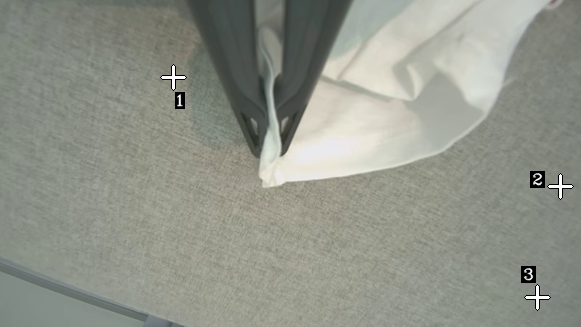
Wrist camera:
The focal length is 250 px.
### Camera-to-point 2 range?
The camera is 145 mm from point 2.

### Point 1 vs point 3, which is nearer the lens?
Point 1 is closer.

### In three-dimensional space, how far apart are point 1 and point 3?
Straight line: 224 mm.

